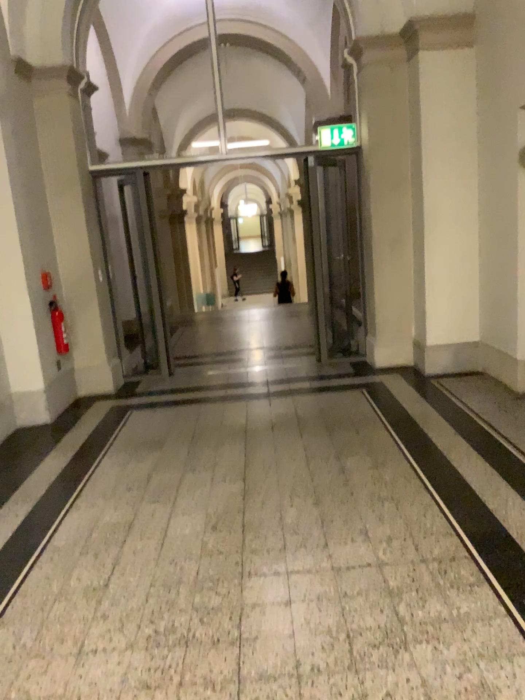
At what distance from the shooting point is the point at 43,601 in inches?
99.1

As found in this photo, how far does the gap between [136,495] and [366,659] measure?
1.84 metres

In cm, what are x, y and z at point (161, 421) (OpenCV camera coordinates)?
(-83, 65, 485)

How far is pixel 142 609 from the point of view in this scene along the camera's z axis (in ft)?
7.89

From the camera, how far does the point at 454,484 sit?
3.25 meters

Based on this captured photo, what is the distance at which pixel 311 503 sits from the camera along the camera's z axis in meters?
3.19

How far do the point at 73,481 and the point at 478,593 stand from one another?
2523 millimetres

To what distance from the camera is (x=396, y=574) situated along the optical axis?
249 cm

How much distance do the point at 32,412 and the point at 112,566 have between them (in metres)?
2.59

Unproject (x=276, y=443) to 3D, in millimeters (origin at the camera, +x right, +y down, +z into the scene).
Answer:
(105, 714, 4148)

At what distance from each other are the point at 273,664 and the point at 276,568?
0.57m

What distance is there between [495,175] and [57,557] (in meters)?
4.16

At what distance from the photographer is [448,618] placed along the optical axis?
220 cm

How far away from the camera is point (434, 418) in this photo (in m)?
4.36

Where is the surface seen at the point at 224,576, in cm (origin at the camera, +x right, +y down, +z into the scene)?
(-16, 104, 259)

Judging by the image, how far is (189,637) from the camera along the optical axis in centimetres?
223

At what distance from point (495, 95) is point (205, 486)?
12.1ft

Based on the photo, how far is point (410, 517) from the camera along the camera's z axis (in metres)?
2.95
